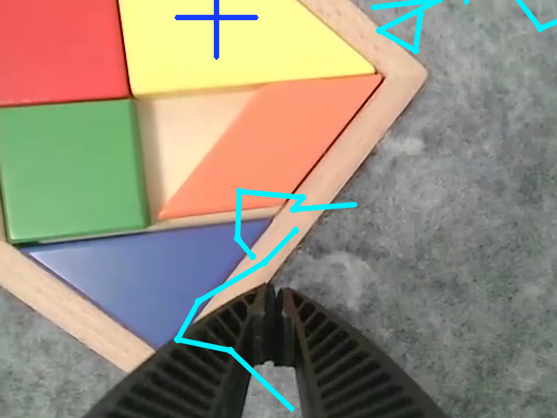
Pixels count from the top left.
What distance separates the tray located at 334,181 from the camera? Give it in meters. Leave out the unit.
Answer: 0.149
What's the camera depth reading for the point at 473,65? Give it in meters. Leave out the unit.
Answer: 0.158
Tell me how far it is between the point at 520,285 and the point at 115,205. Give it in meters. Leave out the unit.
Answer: 0.131
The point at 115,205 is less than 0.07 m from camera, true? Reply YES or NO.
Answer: NO
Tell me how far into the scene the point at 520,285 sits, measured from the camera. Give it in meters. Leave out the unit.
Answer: 0.161
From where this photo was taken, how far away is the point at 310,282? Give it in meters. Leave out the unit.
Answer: 0.155
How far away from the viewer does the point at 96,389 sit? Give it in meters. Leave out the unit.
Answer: 0.149
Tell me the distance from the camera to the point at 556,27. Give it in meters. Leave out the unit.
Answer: 0.161
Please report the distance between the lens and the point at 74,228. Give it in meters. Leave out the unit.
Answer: 0.140
